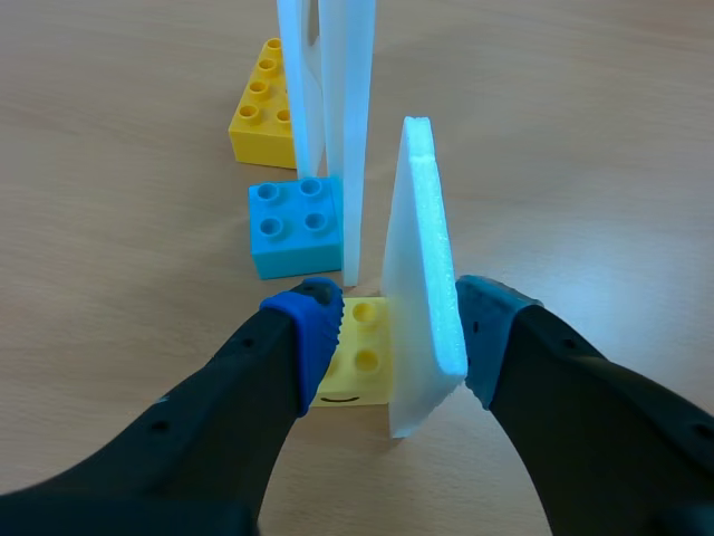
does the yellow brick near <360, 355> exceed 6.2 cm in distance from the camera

yes

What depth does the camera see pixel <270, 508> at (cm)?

13.3 cm or so.

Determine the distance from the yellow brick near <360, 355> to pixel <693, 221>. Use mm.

Straight line: 165 mm.

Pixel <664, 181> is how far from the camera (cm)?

Looks like 20.5 cm.

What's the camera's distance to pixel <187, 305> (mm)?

Its depth is about 162 mm.

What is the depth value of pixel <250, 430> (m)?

Somewhere near 0.094 m.

